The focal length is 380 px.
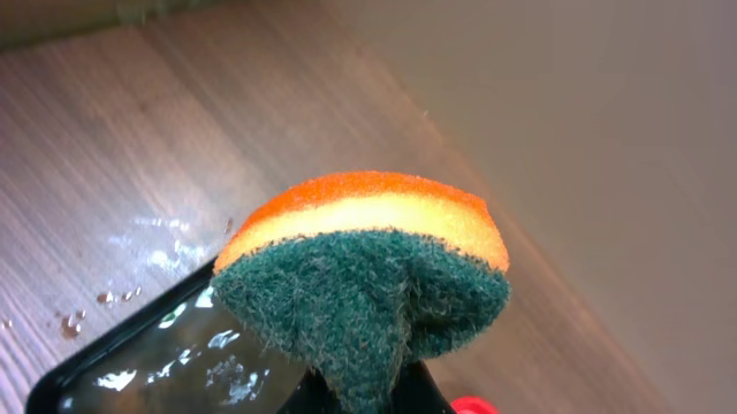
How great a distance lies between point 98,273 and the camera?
12.49 inches

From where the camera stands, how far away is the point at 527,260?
1.757 feet

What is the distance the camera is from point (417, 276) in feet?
0.203

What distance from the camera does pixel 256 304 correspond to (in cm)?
6.6

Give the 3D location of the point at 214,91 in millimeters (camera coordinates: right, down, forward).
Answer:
(-180, -137, 435)

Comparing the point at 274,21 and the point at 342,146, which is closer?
the point at 342,146

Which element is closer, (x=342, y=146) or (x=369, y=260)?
(x=369, y=260)

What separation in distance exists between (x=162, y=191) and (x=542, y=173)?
445 mm

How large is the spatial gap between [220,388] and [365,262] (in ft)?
1.070

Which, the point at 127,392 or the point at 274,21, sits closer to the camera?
the point at 127,392

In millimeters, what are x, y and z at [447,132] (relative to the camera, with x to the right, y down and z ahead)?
(116, -112, 557)

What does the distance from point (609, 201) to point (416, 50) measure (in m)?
0.317

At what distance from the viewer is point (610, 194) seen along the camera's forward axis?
0.436m

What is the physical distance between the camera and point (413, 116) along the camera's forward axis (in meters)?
0.557

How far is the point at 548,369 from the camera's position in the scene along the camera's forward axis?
47.5cm

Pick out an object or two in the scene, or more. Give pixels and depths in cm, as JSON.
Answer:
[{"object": "black pan", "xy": [137, 362], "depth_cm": 30.4}]

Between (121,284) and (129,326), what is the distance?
0.038m

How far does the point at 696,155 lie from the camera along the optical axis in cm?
36.0
